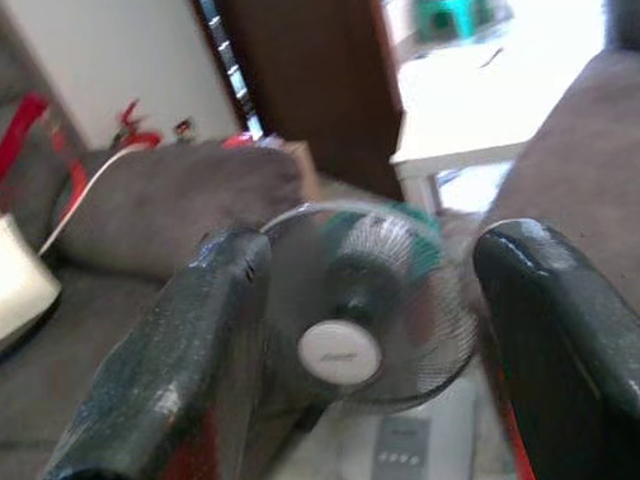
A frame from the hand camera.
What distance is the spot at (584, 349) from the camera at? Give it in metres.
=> Roughly 0.063 m from the viewpoint.
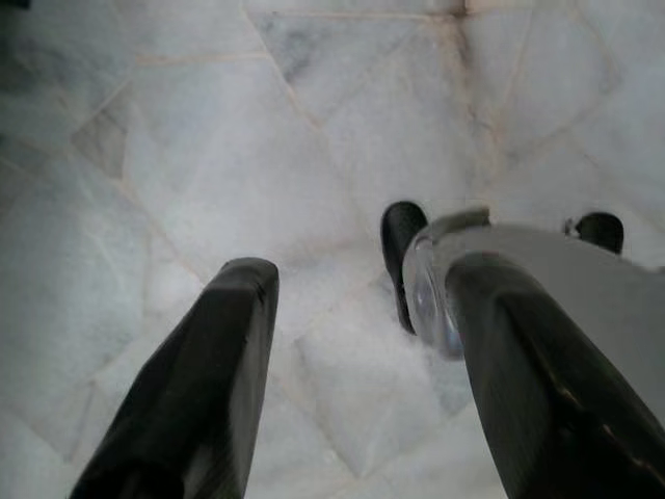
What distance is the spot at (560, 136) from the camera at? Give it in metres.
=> Roughly 0.596 m from the viewpoint.
